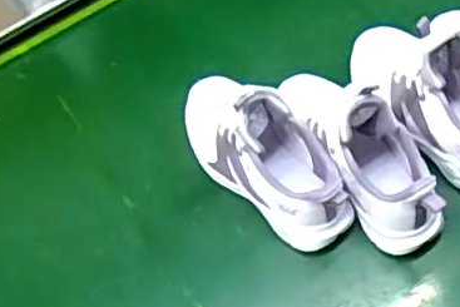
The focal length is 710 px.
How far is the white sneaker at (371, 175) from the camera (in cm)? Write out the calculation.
Edges: (301, 73), (413, 253)
Real size across the view ~ 19.3 cm
Apparent size = sqrt((413 - 301)**2 + (253 - 73)**2) = 212 px
Distance from the camera = focal length * real size / apparent size = 710 * 19.3 / 212 = 64.6 cm
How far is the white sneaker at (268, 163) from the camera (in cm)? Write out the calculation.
Edges: (197, 81), (335, 240)
Real size across the view ~ 19.5 cm
Apparent size = sqrt((335 - 197)**2 + (240 - 81)**2) = 211 px
Distance from the camera = focal length * real size / apparent size = 710 * 19.5 / 211 = 65.6 cm
